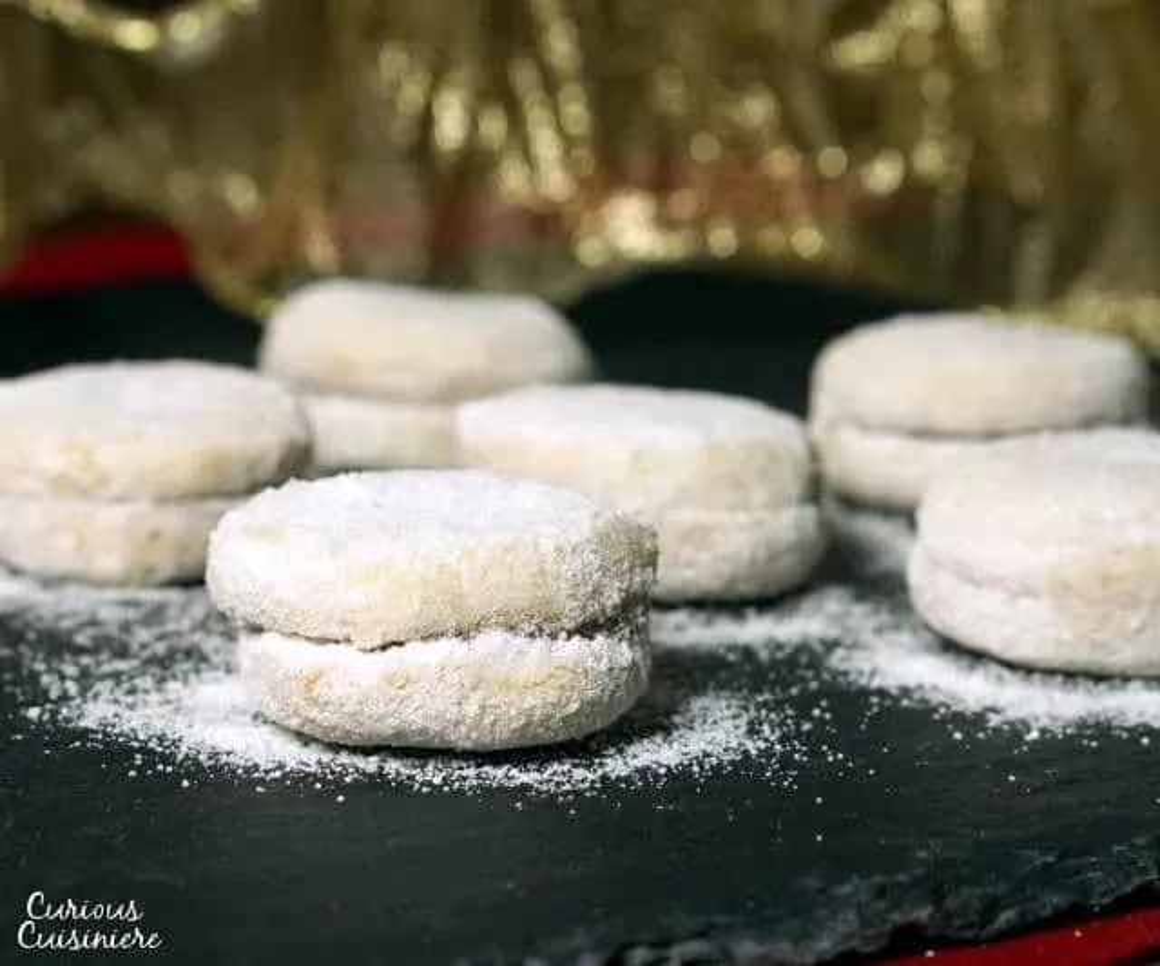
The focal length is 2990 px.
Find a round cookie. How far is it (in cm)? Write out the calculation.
Position in the image: (425, 557)
Edges: (211, 557), (653, 557)
Span in pixels = 653 - 211 = 442 px
True span ≈ 4.5 cm
Depth = focal length · true span / span in pixels = 2990 · 4.5 / 442 = 30.4 cm
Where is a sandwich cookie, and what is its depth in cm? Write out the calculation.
Position in the image: (435, 608)
Edges: (211, 593), (646, 622)
Span in pixels = √((646 - 211)² + (622 - 593)²) = 436 px
True span ≈ 4.4 cm
Depth = focal length · true span / span in pixels = 2990 · 4.4 / 436 = 30.2 cm
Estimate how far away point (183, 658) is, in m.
0.33
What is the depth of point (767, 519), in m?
0.36
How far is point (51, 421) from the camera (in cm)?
35.6
